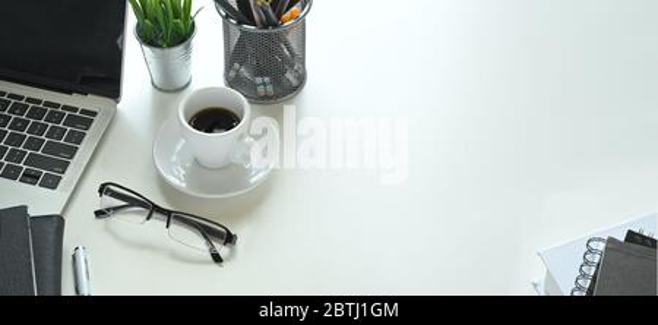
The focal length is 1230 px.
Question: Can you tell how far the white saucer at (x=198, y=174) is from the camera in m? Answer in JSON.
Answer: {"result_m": 1.25}

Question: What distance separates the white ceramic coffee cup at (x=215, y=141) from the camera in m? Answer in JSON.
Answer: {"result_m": 1.20}

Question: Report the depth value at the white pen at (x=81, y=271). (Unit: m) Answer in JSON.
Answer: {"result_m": 1.17}

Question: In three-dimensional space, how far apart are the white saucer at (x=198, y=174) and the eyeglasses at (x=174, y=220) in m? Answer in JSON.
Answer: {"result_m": 0.06}

